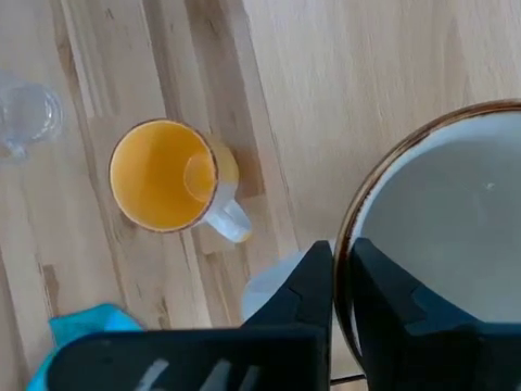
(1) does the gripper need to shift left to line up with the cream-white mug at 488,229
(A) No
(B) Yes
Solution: (A) No
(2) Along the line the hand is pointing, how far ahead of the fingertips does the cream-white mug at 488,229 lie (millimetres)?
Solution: 21 millimetres
